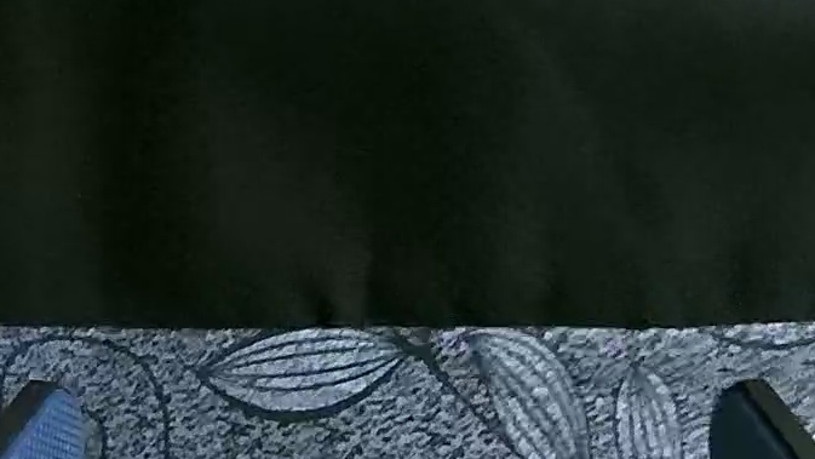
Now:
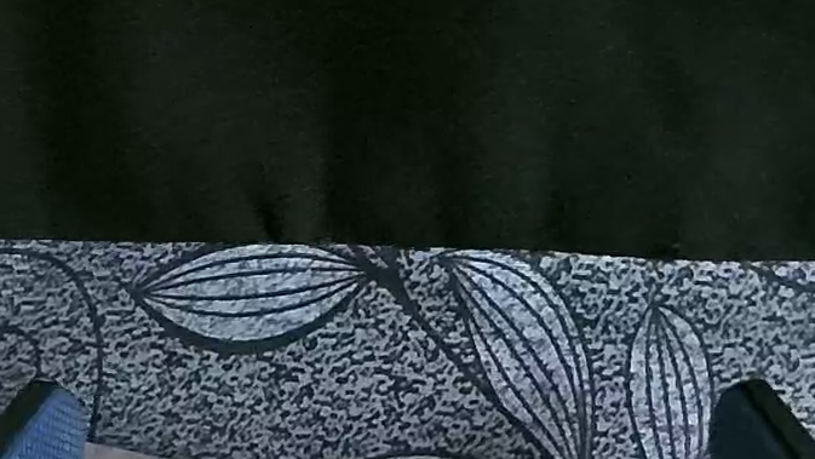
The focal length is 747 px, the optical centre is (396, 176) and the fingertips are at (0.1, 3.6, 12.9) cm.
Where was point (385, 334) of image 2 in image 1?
[422, 399]
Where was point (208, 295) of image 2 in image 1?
[268, 373]
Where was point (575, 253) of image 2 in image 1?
[571, 327]
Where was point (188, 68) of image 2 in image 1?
[241, 179]
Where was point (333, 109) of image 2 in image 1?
[376, 217]
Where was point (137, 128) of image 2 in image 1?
[203, 231]
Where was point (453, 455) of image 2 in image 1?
out of view
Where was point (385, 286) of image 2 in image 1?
[421, 360]
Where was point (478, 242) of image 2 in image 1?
[494, 321]
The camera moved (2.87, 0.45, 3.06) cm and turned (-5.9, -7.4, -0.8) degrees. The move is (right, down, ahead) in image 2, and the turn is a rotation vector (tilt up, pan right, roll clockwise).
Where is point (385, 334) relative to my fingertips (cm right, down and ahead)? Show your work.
Same point in image 1: (422, 399)
Lens distortion: small
Without the rotation = (422, 399) rotated by (5.9, 7.4, 0.8) degrees = (515, 321)
Disparity in x = 515 - 385 = 130 px
Pixels from centre = 515 - 396 = 119 px
Depth = (focal length × move right - pixels from centre × move ahead) / disparity = (747 × 2.87 - 119 × 3.06) / 130 = (2143.89 - 364.14) / 130 = 1779.75 / 130 = 13.7 cm
Right of the camera = (x - centre x) × depth / focal length = (385 - 396) × 13.7 / 747 = -0.2 cm
Down from the camera = (y - centre y) × depth / focal length = (334 - 176) × 13.7 / 747 = 2.9 cm
From the fingertips = (right, down, depth) - fingertips = (-0.2, 2.9, 13.7) - (0.1, 3.6, 12.9) = (-0.3, -0.7, 0.8) cm
Is that point where the fingertips would close? maybe
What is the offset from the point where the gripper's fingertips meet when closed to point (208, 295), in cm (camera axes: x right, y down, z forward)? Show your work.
Same point in image 1: (268, 373)
Lens distortion: small
Without the rotation = (268, 373) rotated by (5.9, 7.4, 0.8) degrees = (365, 289)
Disparity in x = 365 - 208 = 157 px
Pixels from centre = 365 - 396 = -31 px
Depth = (focal length × move right - pixels from centre × move ahead) / disparity = (747 × 2.87 - (-31) × 3.06) / 157 = (2143.89 - (-94.86)) / 157 = 2238.75 / 157 = 14.3 cm
Right of the camera = (x - centre x) × depth / focal length = (208 - 396) × 14.3 / 747 = -3.6 cm
Down from the camera = (y - centre y) × depth / focal length = (295 - 176) × 14.3 / 747 = 2.3 cm
From the fingertips = (right, down, depth) - fingertips = (-3.6, 2.3, 14.3) - (0.1, 3.6, 12.9) = (-3.7, -1.3, 1.4) cm
Is that point where the fingertips would close? no
